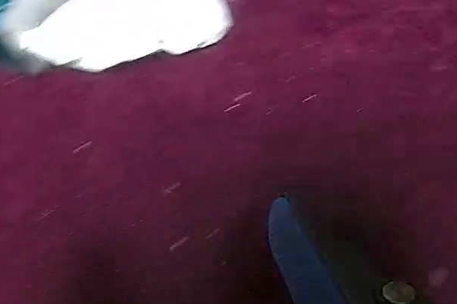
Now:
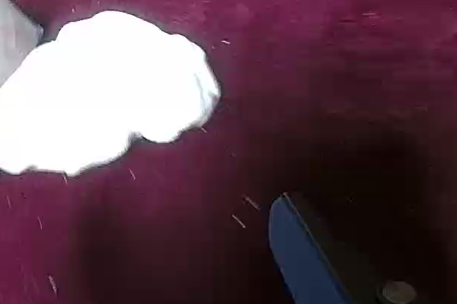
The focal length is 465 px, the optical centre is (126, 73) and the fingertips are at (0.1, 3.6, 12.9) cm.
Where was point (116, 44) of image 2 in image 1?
out of view
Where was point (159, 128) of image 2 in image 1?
[178, 45]
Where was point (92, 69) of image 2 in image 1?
out of view
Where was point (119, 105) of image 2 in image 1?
[153, 20]
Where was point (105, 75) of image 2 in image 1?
[147, 0]
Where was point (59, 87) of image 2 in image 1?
[109, 5]
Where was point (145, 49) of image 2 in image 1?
out of view
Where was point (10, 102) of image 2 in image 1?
[66, 16]
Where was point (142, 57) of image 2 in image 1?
out of view
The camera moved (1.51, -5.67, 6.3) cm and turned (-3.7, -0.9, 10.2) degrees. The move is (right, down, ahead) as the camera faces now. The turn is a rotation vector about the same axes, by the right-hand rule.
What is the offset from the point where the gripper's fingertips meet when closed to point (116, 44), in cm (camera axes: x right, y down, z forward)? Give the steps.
In image 1: out of view, so can't triangulate
Depth ≈ 17.7 cm
Right of the camera = (x - centre x) × depth / focal length = (116 - 126) × 17.7 / 465 = -0.4 cm
Down from the camera = (y - centre y) × depth / focal length = (44 - 73) × 17.7 / 465 = -1.1 cm
Offset = (right, down, depth) - fingertips = (-0.4, -1.1, 17.7) - (0.1, 3.6, 12.9) = (-0.5, -4.7, 4.8) cm
Between the fingers? no
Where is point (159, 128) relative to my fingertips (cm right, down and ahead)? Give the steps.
In image 1: (178, 45)
Lens distortion: small
Corrected for the turn = (178, 45) rotated by (3.7, 0.9, -10.2) degrees = (177, 5)
Disparity in y = 5 - 128 = -123 px
Pixels from centre = 5 - 73 = -68 px
Depth = (focal length × move down - pixels from centre × move ahead) / disparity = (465 × (-5.67) - (-68) × 6.3) / (-123) = (-2636.55 - (-428.4)) / (-123) = -2208.15 / (-123) = 18.0 cm
Right of the camera = (x - centre x) × depth / focal length = (159 - 126) × 18.0 / 465 = 1.3 cm
Down from the camera = (y - centre y) × depth / focal length = (128 - 73) × 18.0 / 465 = 2.1 cm
Offset = (right, down, depth) - fingertips = (1.3, 2.1, 18.0) - (0.1, 3.6, 12.9) = (1.2, -1.5, 5.1) cm
Between the fingers? no
